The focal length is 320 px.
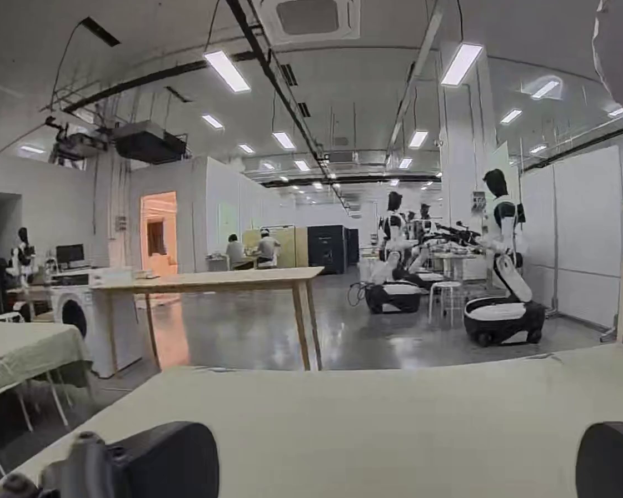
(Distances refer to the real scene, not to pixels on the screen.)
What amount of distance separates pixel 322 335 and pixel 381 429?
2642 mm

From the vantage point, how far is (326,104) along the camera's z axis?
27.970 feet

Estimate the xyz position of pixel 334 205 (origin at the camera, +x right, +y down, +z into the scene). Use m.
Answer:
(0.585, -1.174, 8.430)

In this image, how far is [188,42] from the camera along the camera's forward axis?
5060mm

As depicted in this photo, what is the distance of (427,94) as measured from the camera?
6852 millimetres

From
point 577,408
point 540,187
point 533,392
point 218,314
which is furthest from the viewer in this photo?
point 218,314

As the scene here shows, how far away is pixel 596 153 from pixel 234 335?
4344mm

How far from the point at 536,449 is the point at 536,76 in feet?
27.798

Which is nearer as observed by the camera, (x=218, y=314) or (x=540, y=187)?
(x=540, y=187)

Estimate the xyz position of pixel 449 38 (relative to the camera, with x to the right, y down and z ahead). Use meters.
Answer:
(2.469, -4.389, 5.084)

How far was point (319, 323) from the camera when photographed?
379.8 cm

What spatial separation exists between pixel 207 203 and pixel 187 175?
2.956 ft

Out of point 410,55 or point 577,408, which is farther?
point 410,55

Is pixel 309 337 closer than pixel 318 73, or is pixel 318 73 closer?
pixel 309 337

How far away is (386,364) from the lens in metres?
2.264

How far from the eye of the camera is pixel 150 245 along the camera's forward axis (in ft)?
24.681

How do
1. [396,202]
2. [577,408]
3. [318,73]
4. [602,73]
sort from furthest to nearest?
[318,73] → [396,202] → [602,73] → [577,408]

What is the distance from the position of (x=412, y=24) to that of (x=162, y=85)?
6.092m

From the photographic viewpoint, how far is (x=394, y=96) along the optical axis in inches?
305.06

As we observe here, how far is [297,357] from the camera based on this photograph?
2.692 metres

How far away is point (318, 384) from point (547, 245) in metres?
3.327

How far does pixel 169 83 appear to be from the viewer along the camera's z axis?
707.7cm

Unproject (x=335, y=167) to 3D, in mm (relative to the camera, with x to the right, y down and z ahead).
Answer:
(617, -2332, 8882)
